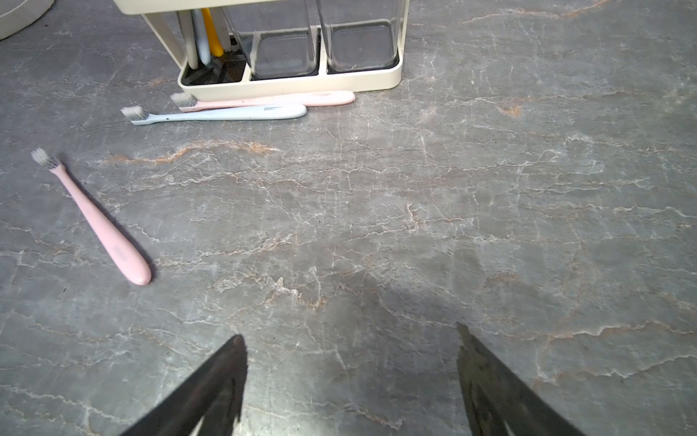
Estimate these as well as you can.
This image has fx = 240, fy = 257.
[request] How far past the fingertips, in the pointing direction, is the pink toothbrush at (99, 223) in meters?
[reply] 0.114
[request] How far past the fingertips, in the pointing direction, is the blue toothbrush at (218, 113) in meters?
[reply] 0.196
[request] What horizontal-and-vertical displacement aligns the gripper with the blue toothbrush at (218, 113) in meters? Positive means right and down.
[reply] (-0.135, -0.061)
[request] Sideways move to line up with the pink toothbrush at (99, 223), please. Measure in meters. Positive means right.
[reply] -0.212
